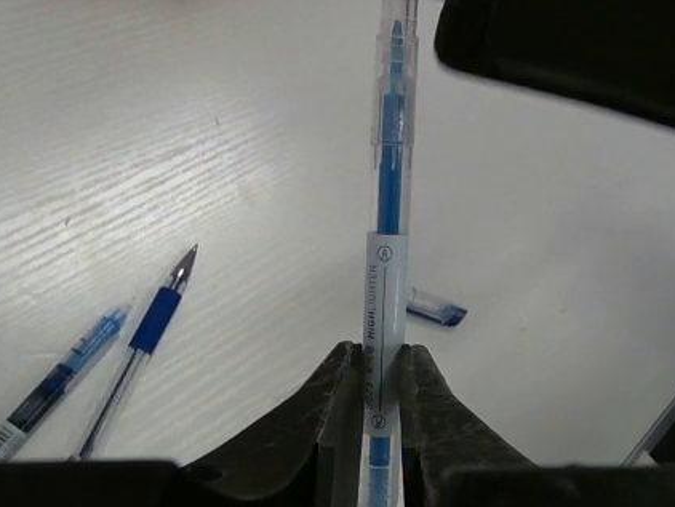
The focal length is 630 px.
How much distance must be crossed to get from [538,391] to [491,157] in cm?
14.4

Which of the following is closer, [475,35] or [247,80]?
[475,35]

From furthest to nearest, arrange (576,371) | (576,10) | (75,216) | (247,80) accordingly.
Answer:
(576,371) > (247,80) > (75,216) > (576,10)

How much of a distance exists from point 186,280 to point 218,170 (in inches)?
2.28

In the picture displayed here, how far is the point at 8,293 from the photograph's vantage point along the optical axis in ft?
0.86

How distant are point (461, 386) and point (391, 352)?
0.20m

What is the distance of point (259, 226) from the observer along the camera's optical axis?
31.0 cm

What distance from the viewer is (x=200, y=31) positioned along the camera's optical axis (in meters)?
0.33

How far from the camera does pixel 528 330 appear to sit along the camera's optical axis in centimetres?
35.3

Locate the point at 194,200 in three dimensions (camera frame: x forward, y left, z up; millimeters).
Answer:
(302, 66, 24)

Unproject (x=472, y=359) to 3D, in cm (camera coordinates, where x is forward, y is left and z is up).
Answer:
(33.3, -7.4, -5.7)

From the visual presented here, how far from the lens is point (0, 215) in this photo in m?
0.27

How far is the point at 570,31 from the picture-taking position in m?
0.10

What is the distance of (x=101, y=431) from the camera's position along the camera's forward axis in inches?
10.10

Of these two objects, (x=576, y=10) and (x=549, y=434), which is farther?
(x=549, y=434)

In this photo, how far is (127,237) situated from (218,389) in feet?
0.25

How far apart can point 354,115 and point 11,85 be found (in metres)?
0.16

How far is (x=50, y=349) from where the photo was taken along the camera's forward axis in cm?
26.0

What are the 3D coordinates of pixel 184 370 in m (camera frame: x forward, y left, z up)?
(0.276, 0.065, -0.051)

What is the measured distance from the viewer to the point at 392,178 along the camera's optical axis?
13.8 cm

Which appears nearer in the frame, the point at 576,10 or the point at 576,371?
the point at 576,10

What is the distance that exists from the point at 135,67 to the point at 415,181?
0.15 metres

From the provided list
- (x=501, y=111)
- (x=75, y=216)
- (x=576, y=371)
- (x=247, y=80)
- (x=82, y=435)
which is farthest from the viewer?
(x=501, y=111)
